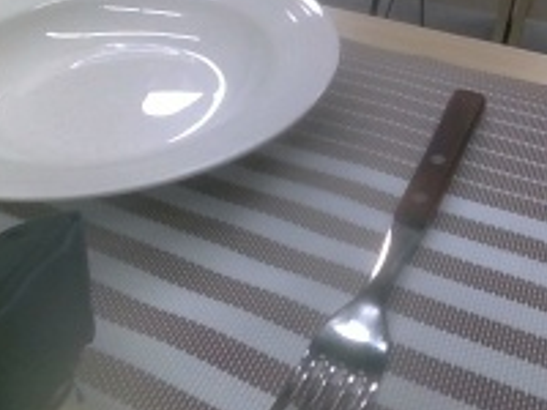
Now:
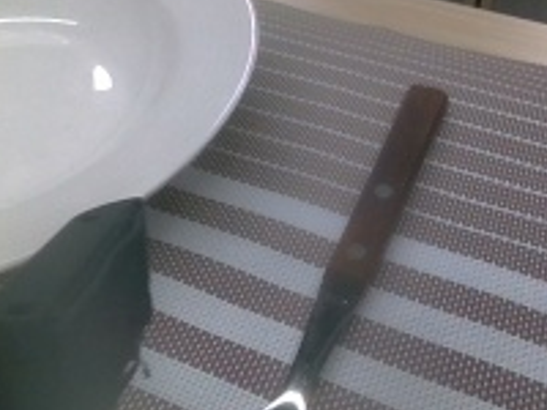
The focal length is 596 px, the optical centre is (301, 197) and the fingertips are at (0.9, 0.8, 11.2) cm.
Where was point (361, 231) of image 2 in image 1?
[423, 184]
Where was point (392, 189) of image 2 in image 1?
[444, 159]
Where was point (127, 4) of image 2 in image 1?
[232, 24]
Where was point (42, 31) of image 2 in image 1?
[164, 42]
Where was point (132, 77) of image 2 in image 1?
[233, 77]
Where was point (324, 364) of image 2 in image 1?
[397, 275]
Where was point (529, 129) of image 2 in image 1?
out of view
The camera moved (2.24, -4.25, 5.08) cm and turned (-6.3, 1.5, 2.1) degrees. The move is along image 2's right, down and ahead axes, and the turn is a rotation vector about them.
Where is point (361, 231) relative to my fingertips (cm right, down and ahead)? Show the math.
Same point in image 1: (423, 184)
Lens distortion: small
Corrected for the turn = (423, 184) rotated by (6.3, -1.5, -2.1) degrees = (406, 114)
Parallax in y = 114 - 231 = -117 px
Pixels from centre = 114 - 197 = -83 px
Depth = (focal length * move down - pixels from centre * move ahead) / parallax = (596 * (-4.25) - (-83) * 5.08) / (-117) = (-2533 - (-421.64)) / (-117) = -2111.36 / (-117) = 18.0 cm
Right of the camera = (x - centre x) * depth / focal length = (361 - 301) * 18.0 / 596 = 1.8 cm
Down from the camera = (y - centre y) * depth / focal length = (231 - 197) * 18.0 / 596 = 1.0 cm
Offset = (right, down, depth) - fingertips = (1.8, 1.0, 18.0) - (0.9, 0.8, 11.2) = (0.9, 0.2, 6.8) cm
Would closing now pinch that exact spot? no
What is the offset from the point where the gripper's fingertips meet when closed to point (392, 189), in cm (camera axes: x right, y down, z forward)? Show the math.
Same point in image 1: (444, 159)
Lens distortion: small
Corrected for the turn = (444, 159) rotated by (6.3, -1.5, -2.1) degrees = (427, 88)
Parallax in y = 88 - 189 = -101 px
Pixels from centre = 88 - 197 = -109 px
Depth = (focal length * move down - pixels from centre * move ahead) / parallax = (596 * (-4.25) - (-109) * 5.08) / (-101) = (-2533 - (-553.72)) / (-101) = -1979.28 / (-101) = 19.6 cm
Right of the camera = (x - centre x) * depth / focal length = (392 - 301) * 19.6 / 596 = 3.0 cm
Down from the camera = (y - centre y) * depth / focal length = (189 - 197) * 19.6 / 596 = -0.3 cm
Offset = (right, down, depth) - fingertips = (3.0, -0.3, 19.6) - (0.9, 0.8, 11.2) = (2.1, -1.1, 8.4) cm
Would closing now pinch that exact spot? no
